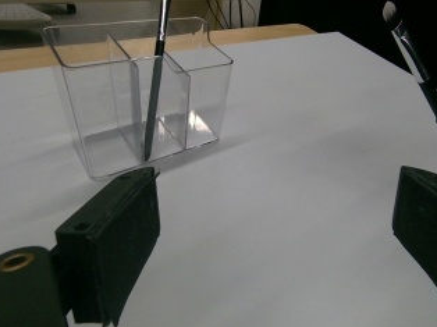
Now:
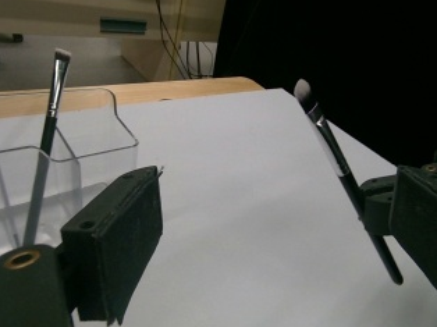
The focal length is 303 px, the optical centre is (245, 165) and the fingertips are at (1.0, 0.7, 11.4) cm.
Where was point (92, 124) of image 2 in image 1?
[184, 50]
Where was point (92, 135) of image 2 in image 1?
[187, 58]
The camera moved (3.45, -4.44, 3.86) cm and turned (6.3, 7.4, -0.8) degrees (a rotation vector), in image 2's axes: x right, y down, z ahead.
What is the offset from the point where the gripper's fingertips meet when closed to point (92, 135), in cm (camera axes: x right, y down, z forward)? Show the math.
Same point in image 1: (187, 58)
Lens distortion: small
Without the rotation = (187, 58) rotated by (-6.3, -7.4, 0.8) degrees = (149, 90)
Disparity in x = 149 - 92 = 57 px
Pixels from centre = 149 - 245 = -96 px
Depth = (focal length * move right - pixels from centre * move ahead) / disparity = (303 * 3.45 - (-96) * 3.86) / 57 = (1045.35 - (-370.56)) / 57 = 1415.91 / 57 = 24.8 cm
Right of the camera = (x - centre x) * depth / focal length = (92 - 245) * 24.8 / 303 = -12.5 cm
Down from the camera = (y - centre y) * depth / focal length = (135 - 165) * 24.8 / 303 = -2.5 cm
Offset = (right, down, depth) - fingertips = (-12.5, -2.5, 24.8) - (1.0, 0.7, 11.4) = (-13.5, -3.2, 13.4) cm
If I closed now, would that point be between the fingertips? no
